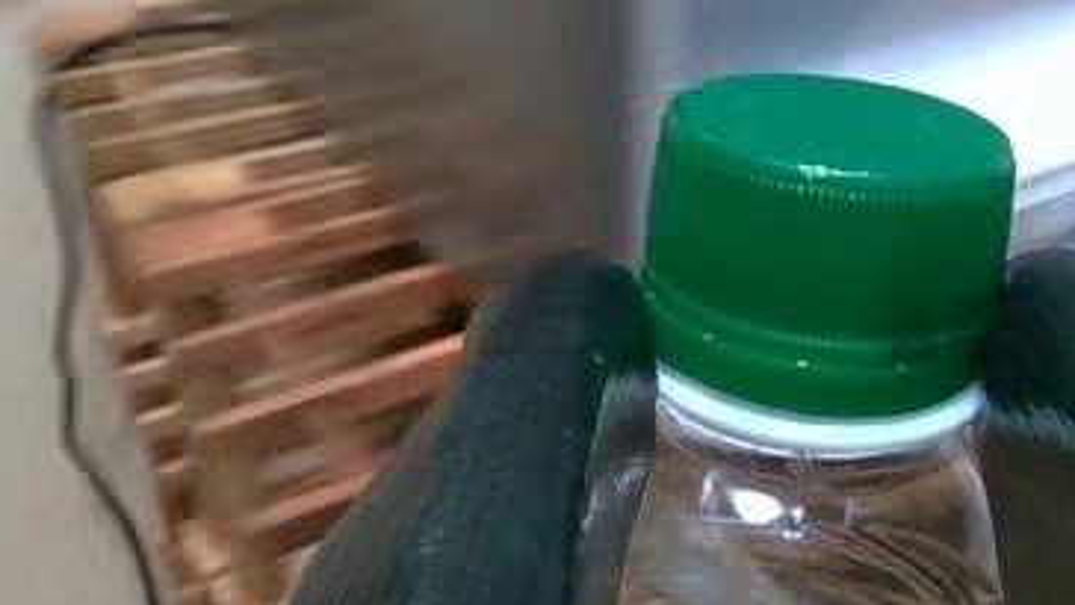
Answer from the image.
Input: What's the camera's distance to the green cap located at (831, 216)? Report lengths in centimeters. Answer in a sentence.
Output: Measured from the camera, the green cap located at (831, 216) is 8.3 cm away.
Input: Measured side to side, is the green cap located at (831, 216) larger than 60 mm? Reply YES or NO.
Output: NO
